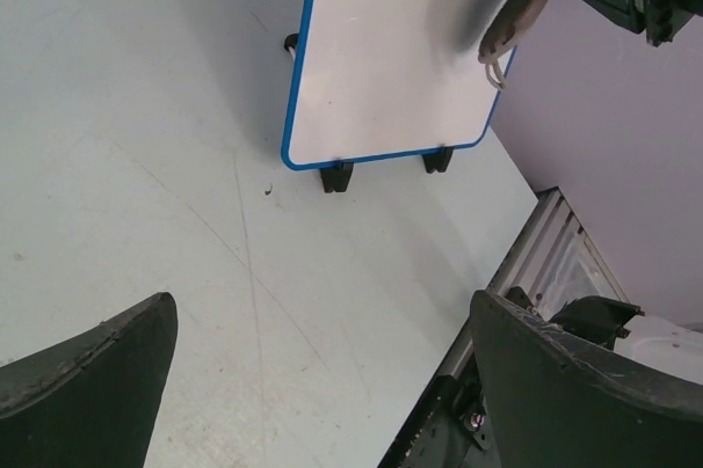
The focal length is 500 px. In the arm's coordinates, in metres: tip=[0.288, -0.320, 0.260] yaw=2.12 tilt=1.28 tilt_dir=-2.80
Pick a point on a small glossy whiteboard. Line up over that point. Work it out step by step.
Small glossy whiteboard: at (393, 95)
Spot straight below the gripper: (123, 364)
Offset right in the image ≈ 0.198 m
Offset up in the image ≈ 0.256 m
Image right, in the arm's axes = (cos(yaw), sin(yaw)) = (cos(2.12), sin(2.12)) = (-0.522, 0.853)
Image up, in the arm's axes = (-sin(yaw), cos(yaw)) = (-0.853, -0.522)
Move = offset right × image right + offset up × image up = 0.198 × (-0.522, 0.853) + 0.256 × (-0.853, -0.522) = (-0.322, 0.035) m
Goal = tip + move = (0.288, -0.320) + (-0.322, 0.035) = (-0.034, -0.285) m
Length of the move = √((-0.322)² + 0.035²) = 0.324 m
Lined up before the move (within 0.02 m)? 0.324 ≥ 0.02, so no
